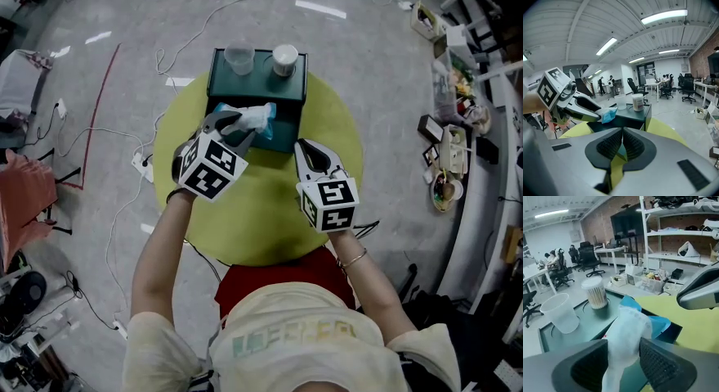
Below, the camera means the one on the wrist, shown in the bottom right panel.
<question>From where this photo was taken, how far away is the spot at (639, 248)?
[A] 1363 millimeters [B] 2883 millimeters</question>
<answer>B</answer>
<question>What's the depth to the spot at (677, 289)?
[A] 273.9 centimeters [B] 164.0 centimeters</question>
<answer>B</answer>
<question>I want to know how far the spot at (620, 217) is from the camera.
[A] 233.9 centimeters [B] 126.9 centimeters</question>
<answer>A</answer>
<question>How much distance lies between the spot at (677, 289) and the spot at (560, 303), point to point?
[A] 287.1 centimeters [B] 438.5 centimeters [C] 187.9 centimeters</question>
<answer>C</answer>
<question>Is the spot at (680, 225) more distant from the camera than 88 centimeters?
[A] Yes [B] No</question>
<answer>A</answer>
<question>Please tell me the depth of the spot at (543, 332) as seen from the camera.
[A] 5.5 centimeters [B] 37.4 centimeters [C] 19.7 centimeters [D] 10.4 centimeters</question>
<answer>C</answer>
